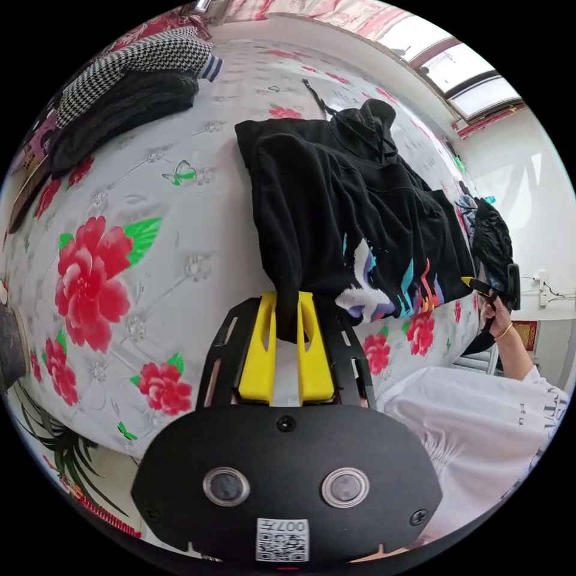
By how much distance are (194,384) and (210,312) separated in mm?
101

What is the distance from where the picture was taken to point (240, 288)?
215 millimetres

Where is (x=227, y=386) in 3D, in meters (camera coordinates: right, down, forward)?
(-0.027, 0.039, 0.062)

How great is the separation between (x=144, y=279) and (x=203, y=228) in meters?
0.11

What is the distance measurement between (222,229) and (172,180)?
12.7 cm

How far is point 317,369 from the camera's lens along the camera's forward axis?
7.2 centimetres

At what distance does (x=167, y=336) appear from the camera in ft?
0.59

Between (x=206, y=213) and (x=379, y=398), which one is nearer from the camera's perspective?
(x=206, y=213)

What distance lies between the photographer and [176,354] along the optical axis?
0.597 feet

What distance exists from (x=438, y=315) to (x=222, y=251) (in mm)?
554

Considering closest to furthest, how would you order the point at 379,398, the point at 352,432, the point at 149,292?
1. the point at 352,432
2. the point at 149,292
3. the point at 379,398

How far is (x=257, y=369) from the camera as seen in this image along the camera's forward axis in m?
0.07

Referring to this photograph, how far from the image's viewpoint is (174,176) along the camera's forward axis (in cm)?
18.8

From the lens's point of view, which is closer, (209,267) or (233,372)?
(233,372)

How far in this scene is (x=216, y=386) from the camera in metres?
0.06

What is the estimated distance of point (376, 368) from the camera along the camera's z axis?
282 millimetres

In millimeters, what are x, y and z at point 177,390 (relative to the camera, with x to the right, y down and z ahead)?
(-154, 131, 175)

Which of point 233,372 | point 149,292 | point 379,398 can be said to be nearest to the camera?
point 233,372

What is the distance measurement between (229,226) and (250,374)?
0.21 m

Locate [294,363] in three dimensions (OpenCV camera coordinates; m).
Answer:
(0.005, 0.099, 0.229)

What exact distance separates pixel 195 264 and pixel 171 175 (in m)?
0.16

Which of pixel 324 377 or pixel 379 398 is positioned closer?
pixel 324 377

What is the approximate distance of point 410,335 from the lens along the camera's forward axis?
12.57 inches
